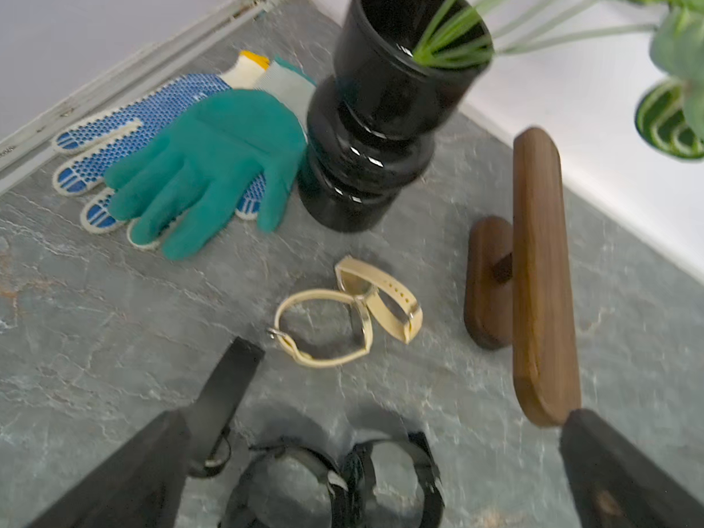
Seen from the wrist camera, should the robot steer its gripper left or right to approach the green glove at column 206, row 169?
left
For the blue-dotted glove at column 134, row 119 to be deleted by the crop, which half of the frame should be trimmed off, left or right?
left
